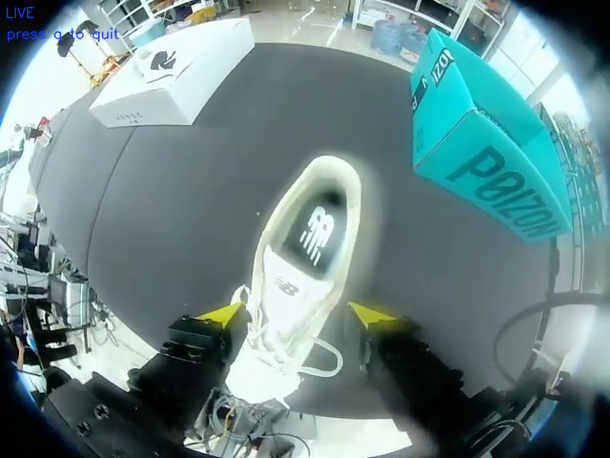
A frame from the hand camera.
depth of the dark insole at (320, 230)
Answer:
Approx. 211 millimeters.
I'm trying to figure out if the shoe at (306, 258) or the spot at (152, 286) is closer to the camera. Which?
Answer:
The shoe at (306, 258).
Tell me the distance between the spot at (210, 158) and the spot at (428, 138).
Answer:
Approx. 324 millimeters.
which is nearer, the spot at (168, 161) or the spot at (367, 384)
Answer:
The spot at (367, 384).
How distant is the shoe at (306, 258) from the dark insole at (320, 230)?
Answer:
Approx. 33 millimeters.
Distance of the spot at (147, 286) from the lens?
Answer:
Approx. 248 millimeters.
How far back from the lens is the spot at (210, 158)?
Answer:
Approx. 278 millimeters.
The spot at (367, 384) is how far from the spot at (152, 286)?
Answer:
Approx. 355 millimeters.
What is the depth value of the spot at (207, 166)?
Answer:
Approx. 276 millimeters.
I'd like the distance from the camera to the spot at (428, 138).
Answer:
Approx. 215 millimeters.
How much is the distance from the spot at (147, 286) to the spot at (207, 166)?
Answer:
Approx. 217 millimeters.
